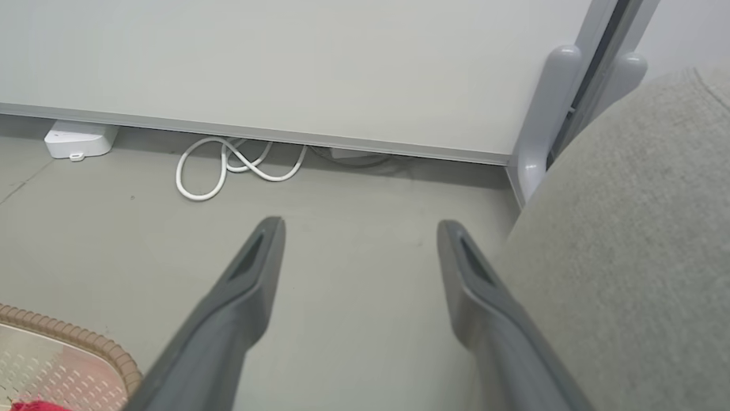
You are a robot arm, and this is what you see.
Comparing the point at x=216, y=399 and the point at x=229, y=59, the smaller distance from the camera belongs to the point at x=216, y=399.
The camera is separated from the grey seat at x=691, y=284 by 13 cm.
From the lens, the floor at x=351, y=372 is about 40 cm away.
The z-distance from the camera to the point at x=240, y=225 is 54 cm.
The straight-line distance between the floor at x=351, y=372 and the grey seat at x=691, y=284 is 33 cm.
